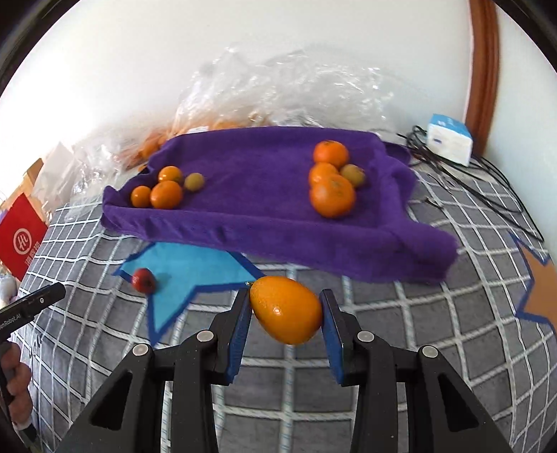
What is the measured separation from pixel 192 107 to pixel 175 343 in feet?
1.387

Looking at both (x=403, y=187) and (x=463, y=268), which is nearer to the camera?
(x=463, y=268)

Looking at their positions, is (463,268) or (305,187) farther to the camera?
(305,187)

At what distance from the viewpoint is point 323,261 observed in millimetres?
165

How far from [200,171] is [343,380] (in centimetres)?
30.5

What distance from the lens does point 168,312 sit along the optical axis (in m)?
0.153

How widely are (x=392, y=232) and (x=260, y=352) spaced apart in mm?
122

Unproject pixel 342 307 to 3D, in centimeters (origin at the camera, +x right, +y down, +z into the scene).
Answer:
(4.5, 5.7, 14.4)

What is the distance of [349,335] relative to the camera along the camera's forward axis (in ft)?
0.250

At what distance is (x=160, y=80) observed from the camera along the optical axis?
0.375 m

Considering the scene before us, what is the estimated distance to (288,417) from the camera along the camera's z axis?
9.3cm

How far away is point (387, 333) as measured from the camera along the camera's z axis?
0.123 metres

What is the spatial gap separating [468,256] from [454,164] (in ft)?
0.769

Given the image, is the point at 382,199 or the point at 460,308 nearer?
the point at 460,308

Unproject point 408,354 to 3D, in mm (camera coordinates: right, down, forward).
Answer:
(50, 49, 63)

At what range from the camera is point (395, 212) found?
0.529 ft

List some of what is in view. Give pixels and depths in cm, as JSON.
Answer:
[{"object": "oval orange kumquat", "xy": [286, 308], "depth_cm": 9.7}, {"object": "small red fruit", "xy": [144, 280], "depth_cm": 16.0}, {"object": "purple towel", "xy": [260, 196], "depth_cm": 24.0}, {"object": "white box", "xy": [450, 142], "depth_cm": 27.2}]

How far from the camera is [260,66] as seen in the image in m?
0.342
